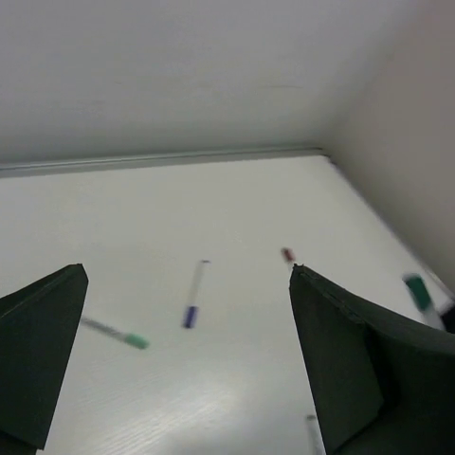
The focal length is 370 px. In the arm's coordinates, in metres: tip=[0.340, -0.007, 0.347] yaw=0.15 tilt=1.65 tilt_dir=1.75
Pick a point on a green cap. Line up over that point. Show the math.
Green cap: at (133, 340)
Where the gripper would land: below the picture
Offset right in the picture ≈ 0.023 m
Offset up in the picture ≈ 0.142 m
Picture right, in the arm's axes = (cos(yaw), sin(yaw)) = (cos(0.15), sin(0.15)) = (0.989, 0.149)
Picture up, in the arm's axes = (-sin(yaw), cos(yaw)) = (-0.149, 0.989)
Move = offset right × picture right + offset up × picture up = 0.023 × (0.989, 0.149) + 0.142 × (-0.149, 0.989) = (0.002, 0.144) m
Target = tip + move = (0.340, -0.007) + (0.002, 0.144) = (0.342, 0.137) m
Length of the move = √(0.002² + 0.144²) = 0.144 m
Lined up before the move (within 0.02 m)? 0.144 ≥ 0.02, so no
